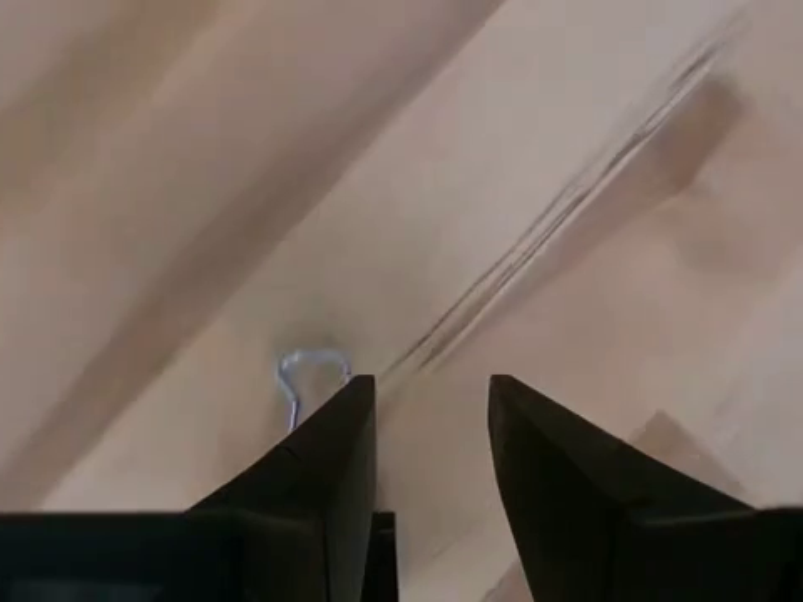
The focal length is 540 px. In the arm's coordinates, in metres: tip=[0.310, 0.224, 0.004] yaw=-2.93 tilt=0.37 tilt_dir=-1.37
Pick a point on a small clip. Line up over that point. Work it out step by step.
Small clip: pixel (306, 377)
Going straight down, the gripper lands at: (438, 387)
Error right in the image ≈ -0.028 m
Error up in the image ≈ 0.002 m
Image right, in the arm's axes = (cos(yaw), sin(yaw)) = (cos(-2.93), sin(-2.93)) = (-0.978, -0.210)
Image up, in the arm's axes = (-sin(yaw), cos(yaw)) = (0.210, -0.978)
Move = error right · image right + error up · image up = -0.028 · (-0.978, -0.210) + 0.002 · (0.210, -0.978) = (0.028, 0.004) m
Target = tip + move = (0.310, 0.224) + (0.028, 0.004) = (0.338, 0.228) m
Length of the move = √(0.028² + 0.004²) = 0.028 m
Lined up before the move (within 0.02 m)? 0.028 ≥ 0.02, so no
